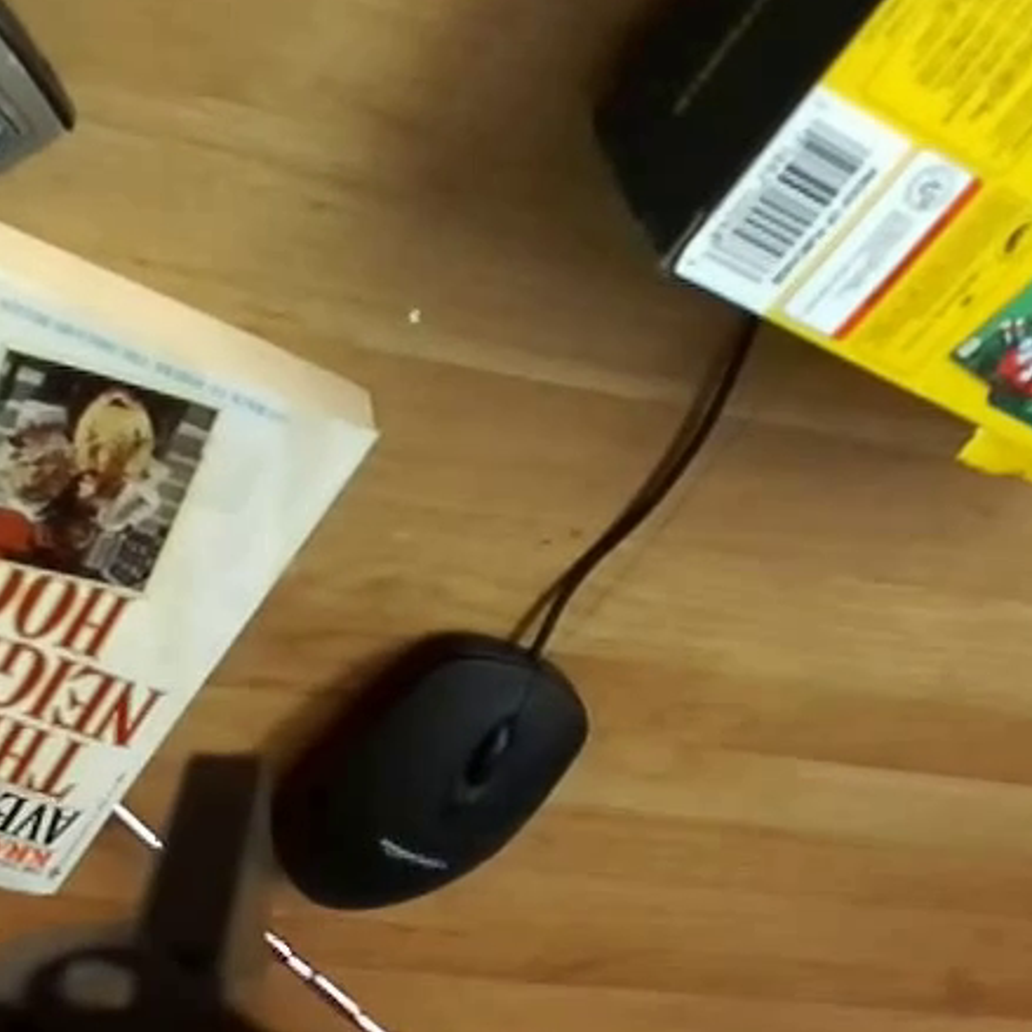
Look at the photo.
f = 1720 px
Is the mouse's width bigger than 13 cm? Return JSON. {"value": false}
